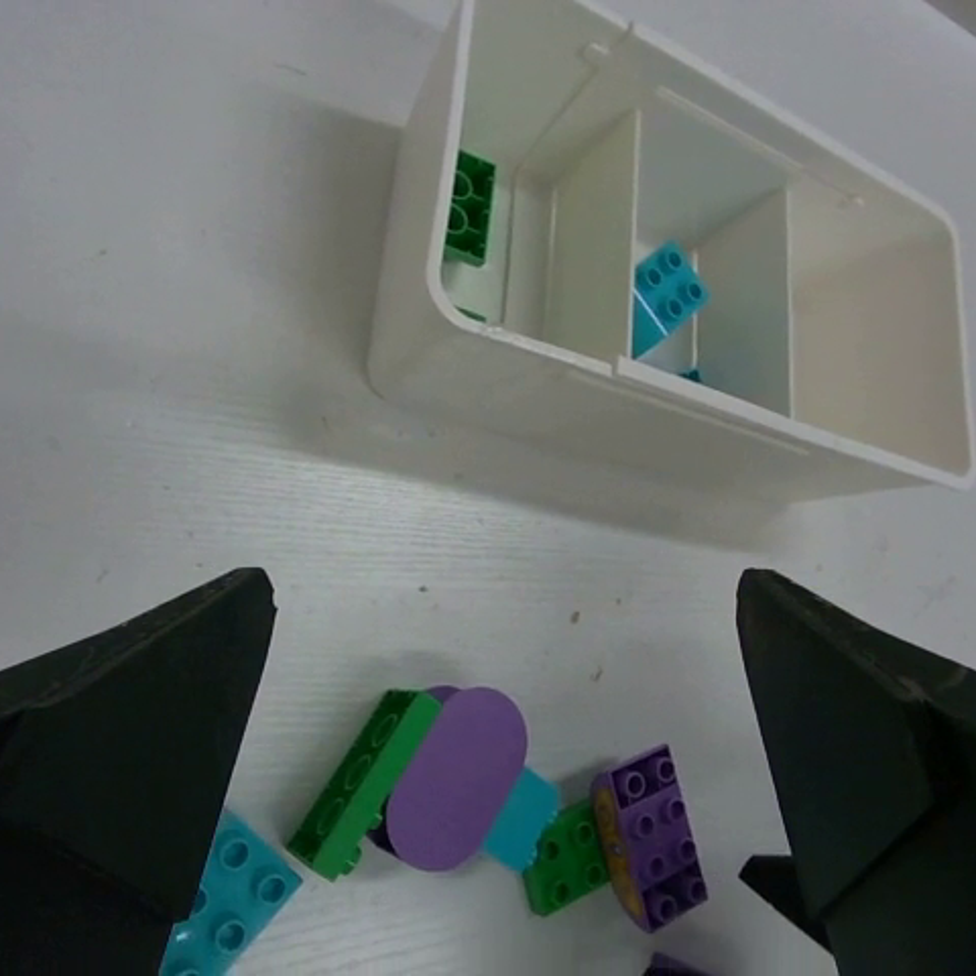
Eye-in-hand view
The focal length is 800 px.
In the direction the gripper is pointing, how far off is the purple brick located at (643, 818)?
1.5 centimeters
How far apart are the jaw tips and the green brick located at (348, 808)?
[A] 13.8 centimeters
[B] 25.8 centimeters
A
left/right distance from the fingertips to the purple brick located at (643, 818)
[A] 4.4 centimeters right
[B] 4.4 centimeters left
A
